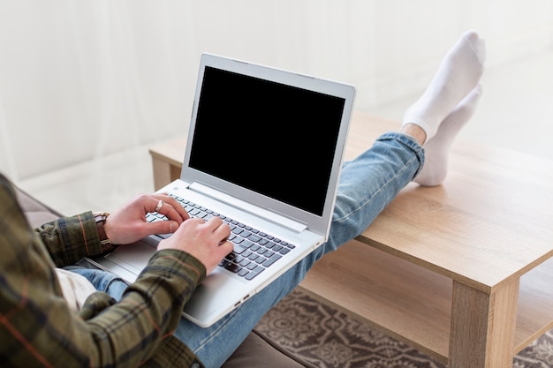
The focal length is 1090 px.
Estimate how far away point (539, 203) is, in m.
2.24
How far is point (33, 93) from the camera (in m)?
3.12
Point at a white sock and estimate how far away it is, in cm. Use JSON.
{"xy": [449, 83], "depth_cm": 242.9}
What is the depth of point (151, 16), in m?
3.29
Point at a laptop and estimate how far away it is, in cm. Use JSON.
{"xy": [253, 176], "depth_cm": 206.7}
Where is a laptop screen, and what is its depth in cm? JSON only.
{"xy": [267, 137], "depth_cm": 203.8}
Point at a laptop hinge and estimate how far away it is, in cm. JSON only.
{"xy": [248, 207], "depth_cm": 205.5}
